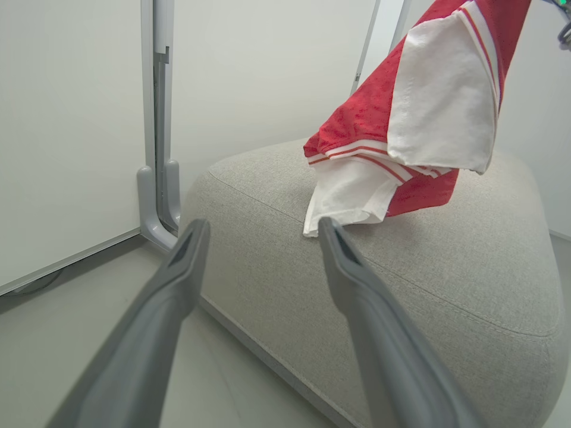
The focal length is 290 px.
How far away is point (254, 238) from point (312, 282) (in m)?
0.102

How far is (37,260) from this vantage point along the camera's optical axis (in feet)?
1.776

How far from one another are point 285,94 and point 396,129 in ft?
2.654

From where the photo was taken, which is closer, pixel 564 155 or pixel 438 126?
pixel 438 126

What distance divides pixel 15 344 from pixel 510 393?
740mm

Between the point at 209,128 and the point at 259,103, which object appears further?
the point at 259,103

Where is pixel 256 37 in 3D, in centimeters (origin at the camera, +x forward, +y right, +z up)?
(77.7, -8.0, 48.8)

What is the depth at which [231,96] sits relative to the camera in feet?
2.645

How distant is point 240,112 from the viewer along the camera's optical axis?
2.833ft

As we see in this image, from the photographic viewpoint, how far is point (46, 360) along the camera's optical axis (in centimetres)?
48.7

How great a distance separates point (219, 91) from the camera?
76.4cm

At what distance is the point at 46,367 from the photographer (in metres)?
0.476

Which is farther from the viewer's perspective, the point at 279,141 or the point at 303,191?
the point at 279,141

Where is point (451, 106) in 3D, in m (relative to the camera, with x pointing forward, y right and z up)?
(0.266, 0.152, 0.098)

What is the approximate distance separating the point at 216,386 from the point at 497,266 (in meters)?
0.474

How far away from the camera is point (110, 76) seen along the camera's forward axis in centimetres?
52.1

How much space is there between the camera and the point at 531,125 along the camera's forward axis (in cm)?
111.4
